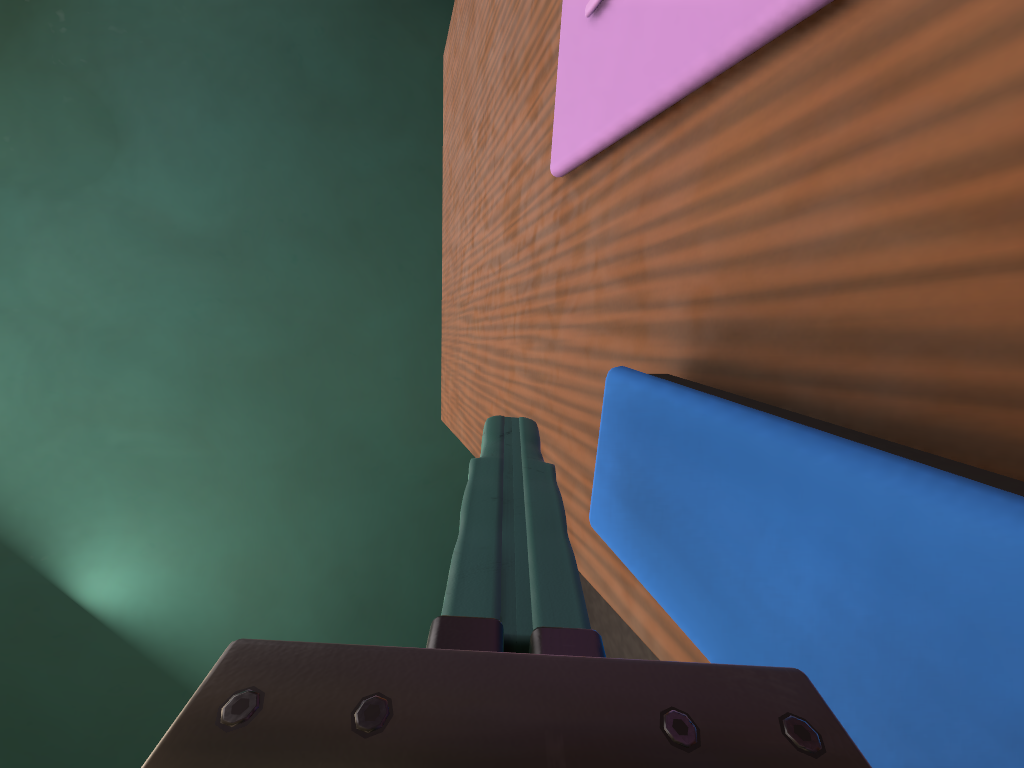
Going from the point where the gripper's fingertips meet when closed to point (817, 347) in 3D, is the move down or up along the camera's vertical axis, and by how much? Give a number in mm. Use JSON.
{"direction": "up", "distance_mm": 32}

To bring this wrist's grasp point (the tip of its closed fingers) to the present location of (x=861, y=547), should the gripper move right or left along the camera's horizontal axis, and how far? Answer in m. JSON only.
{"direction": "right", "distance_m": 0.068}

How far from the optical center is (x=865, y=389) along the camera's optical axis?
10.5cm

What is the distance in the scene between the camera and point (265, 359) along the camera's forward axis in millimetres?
1445

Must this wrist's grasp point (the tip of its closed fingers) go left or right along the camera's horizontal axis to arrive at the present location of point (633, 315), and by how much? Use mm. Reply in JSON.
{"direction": "right", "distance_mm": 63}

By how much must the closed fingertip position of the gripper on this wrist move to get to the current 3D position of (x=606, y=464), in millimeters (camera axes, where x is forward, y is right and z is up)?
(-3, 40, -12)

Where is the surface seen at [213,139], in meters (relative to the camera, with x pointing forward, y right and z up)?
(1.350, -1.017, 0.833)

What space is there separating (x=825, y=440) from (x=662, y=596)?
76mm

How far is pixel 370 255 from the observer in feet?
5.02

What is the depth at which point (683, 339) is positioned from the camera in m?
0.17

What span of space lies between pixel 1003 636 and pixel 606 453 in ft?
0.36

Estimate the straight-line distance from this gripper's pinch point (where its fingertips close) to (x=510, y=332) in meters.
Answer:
0.24

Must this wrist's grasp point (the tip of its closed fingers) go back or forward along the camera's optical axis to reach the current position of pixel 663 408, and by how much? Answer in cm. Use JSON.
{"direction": "back", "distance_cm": 3.7}

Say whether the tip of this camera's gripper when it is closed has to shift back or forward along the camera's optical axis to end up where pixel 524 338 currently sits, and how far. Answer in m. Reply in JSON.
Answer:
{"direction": "forward", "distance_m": 0.189}

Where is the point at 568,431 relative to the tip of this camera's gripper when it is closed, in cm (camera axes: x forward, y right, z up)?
(10.6, 4.0, -1.1)

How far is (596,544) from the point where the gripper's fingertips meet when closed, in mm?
115

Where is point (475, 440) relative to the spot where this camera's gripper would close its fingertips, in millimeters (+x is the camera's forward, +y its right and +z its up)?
(376, -49, -56)

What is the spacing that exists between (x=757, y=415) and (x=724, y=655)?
66 mm

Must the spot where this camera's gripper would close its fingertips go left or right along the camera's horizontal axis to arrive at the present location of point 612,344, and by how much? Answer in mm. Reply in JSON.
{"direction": "right", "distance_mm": 57}

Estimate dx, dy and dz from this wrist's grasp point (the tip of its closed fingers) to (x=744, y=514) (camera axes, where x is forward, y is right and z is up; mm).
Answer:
(-65, 60, -12)
